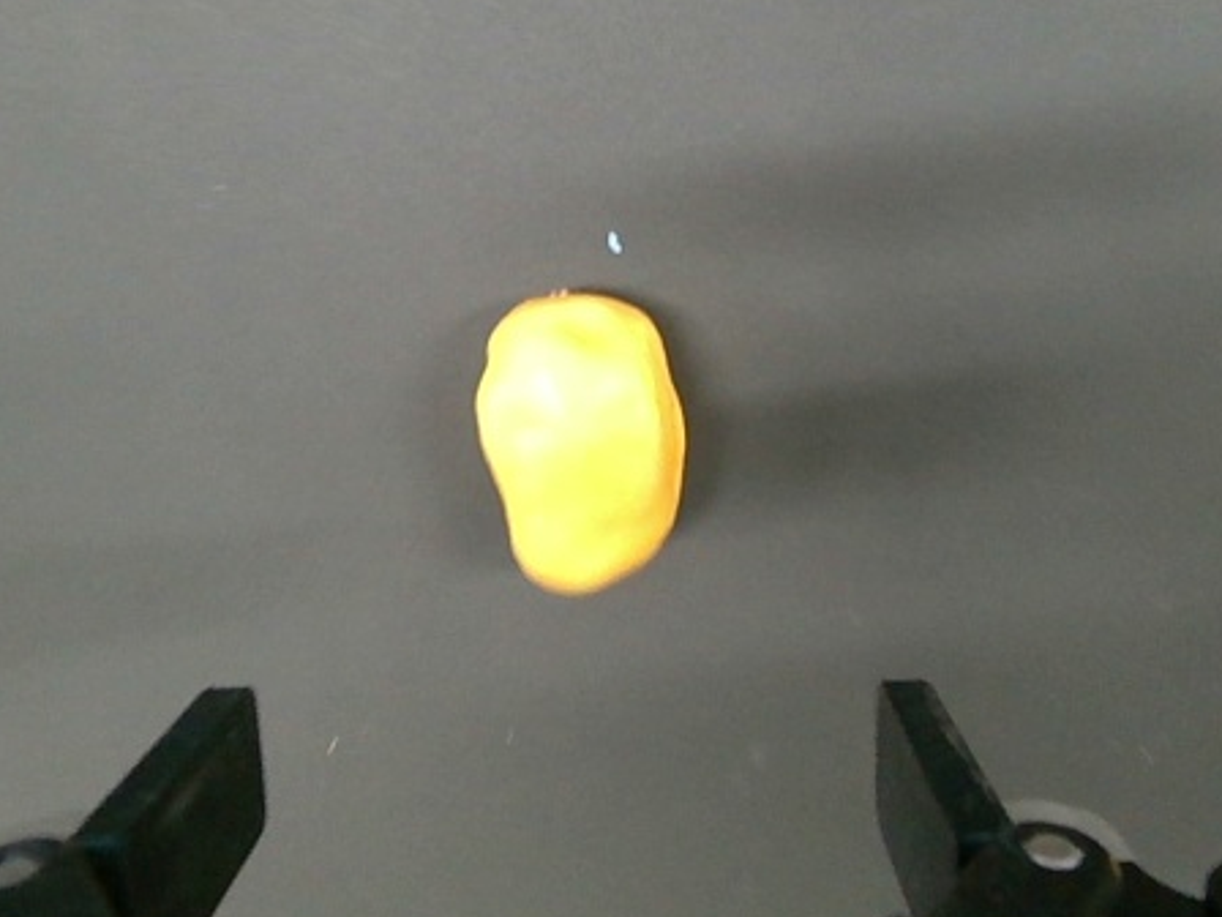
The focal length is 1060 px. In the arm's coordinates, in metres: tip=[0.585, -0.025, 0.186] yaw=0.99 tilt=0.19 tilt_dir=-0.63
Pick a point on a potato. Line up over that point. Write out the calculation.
Potato: pixel (576, 446)
Where the gripper would land: (606, 433)
Error right in the picture ≈ -0.009 m
Error up in the picture ≈ -0.003 m
Picture right, in the arm's axes = (cos(yaw), sin(yaw)) = (cos(0.99), sin(0.99)) = (0.549, 0.836)
Picture up, in the arm's axes = (-sin(yaw), cos(yaw)) = (-0.836, 0.549)
Move = error right × picture right + error up × picture up = -0.009 × (0.549, 0.836) + (-0.003) × (-0.836, 0.549) = (-0.002, -0.009) m
Target = tip + move = (0.585, -0.025) + (-0.002, -0.009) = (0.583, -0.034) m
Length of the move = √((-0.002)² + (-0.009)²) = 0.009 m
Lined up before moving (within 0.02 m)? 0.009 < 0.02, so yes
